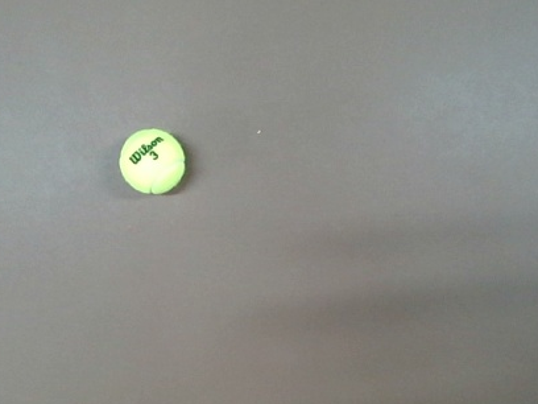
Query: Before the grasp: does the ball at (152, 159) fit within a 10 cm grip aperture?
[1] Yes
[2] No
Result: 1
